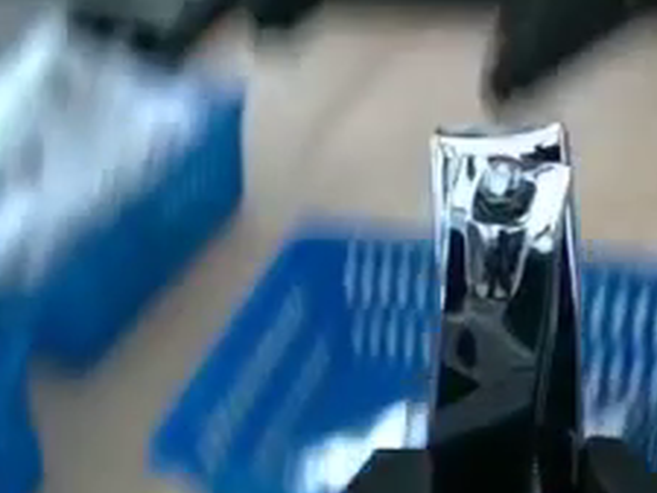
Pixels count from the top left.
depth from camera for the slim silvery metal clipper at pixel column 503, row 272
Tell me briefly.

Roughly 0.093 m.

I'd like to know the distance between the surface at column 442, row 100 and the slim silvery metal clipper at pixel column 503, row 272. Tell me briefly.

They're about 0.420 m apart.

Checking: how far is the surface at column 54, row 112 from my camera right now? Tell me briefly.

Somewhere near 0.384 m.

